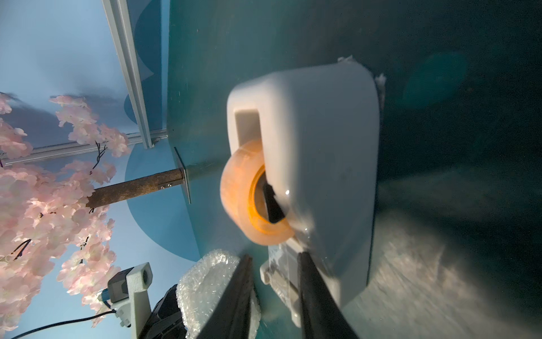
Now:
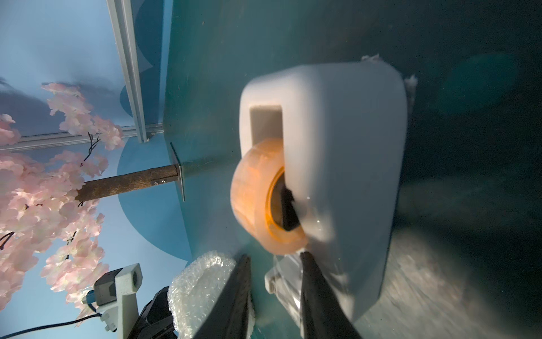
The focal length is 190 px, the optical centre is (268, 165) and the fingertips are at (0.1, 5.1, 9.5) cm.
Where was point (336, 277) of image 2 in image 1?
[320, 265]
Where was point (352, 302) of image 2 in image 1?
[338, 285]
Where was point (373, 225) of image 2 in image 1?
[352, 216]
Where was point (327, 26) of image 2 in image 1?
[307, 31]
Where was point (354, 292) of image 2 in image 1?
[339, 275]
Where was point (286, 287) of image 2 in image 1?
[280, 277]
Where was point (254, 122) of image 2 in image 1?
[239, 125]
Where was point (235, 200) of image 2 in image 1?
[223, 197]
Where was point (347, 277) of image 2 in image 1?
[330, 262]
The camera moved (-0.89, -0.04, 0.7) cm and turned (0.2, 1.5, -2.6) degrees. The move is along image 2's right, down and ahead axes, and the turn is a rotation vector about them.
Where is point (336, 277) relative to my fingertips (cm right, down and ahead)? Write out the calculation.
Same point in image 1: (320, 265)
Lens distortion: small
With the camera's turn undone = (320, 265) rotated by (-0.2, -1.5, 2.6) degrees = (310, 267)
Shift in x = 310 - 336 = -26 px
Pixels from centre = 310 - 268 = 42 px
Depth = (focal length * move right - pixels from centre * move ahead) / shift = (190 * (-0.89) - 42 * 0.7) / (-26) = (-169.1 - 29.4) / (-26) = -198.5 / (-26) = 7.6 cm
Right of the camera: about 2.7 cm
Down from the camera: about 4.2 cm
Offset = (right, down, depth) - fingertips = (2.7, 4.2, 7.6) - (0.1, 5.1, 9.5) = (2.6, -0.9, -1.9) cm
If I closed now, would that point be between the fingertips? maybe
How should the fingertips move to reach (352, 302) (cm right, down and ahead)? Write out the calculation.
Same point in image 1: (338, 285)
Lens distortion: small
With the camera's turn undone = (338, 285) rotated by (-0.2, -1.5, 2.6) degrees = (327, 288)
Shift in x = 327 - 352 = -25 px
Pixels from centre = 327 - 268 = 59 px
Depth = (focal length * move right - pixels from centre * move ahead) / shift = (190 * (-0.89) - 59 * 0.7) / (-25) = (-169.1 - 41.3) / (-25) = -210.4 / (-25) = 8.4 cm
Right of the camera: about 3.7 cm
Down from the camera: about 5.6 cm
Offset = (right, down, depth) - fingertips = (3.7, 5.6, 8.4) - (0.1, 5.1, 9.5) = (3.6, 0.5, -1.1) cm
If I closed now, would that point be between the fingertips? maybe
